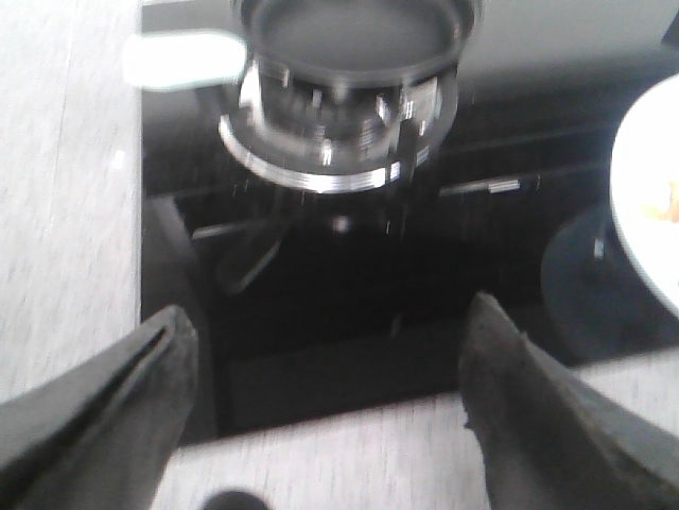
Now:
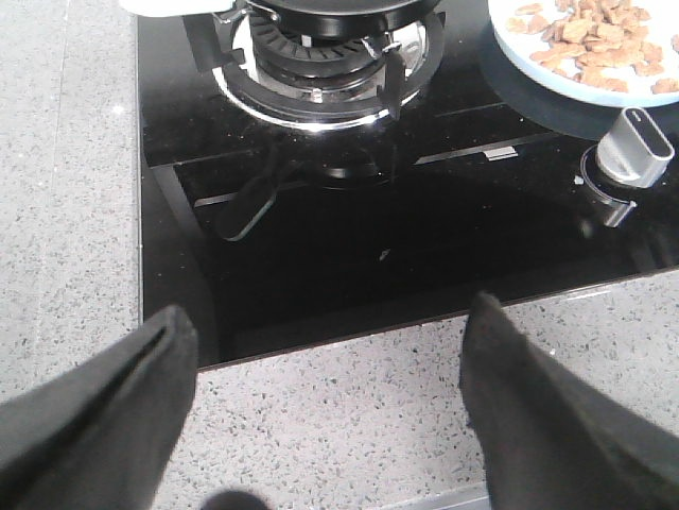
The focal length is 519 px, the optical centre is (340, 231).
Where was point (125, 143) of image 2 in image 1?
[126, 196]
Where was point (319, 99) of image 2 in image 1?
[328, 158]
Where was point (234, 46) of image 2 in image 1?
[241, 101]
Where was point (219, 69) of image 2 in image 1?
[225, 122]
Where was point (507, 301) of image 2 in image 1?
hidden
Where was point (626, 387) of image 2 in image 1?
hidden
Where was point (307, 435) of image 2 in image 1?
out of view
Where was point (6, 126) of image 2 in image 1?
[2, 175]
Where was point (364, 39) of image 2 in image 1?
[377, 101]
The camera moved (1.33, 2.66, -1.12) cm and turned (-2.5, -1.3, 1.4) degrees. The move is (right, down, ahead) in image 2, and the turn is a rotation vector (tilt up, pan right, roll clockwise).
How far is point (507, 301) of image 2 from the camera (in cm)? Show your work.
Match in image 1: hidden, so can't triangulate
Depth by eye ≈ 30.1 cm
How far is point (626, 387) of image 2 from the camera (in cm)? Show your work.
Match in image 1: hidden, so can't triangulate
Depth by eye ≈ 27.4 cm
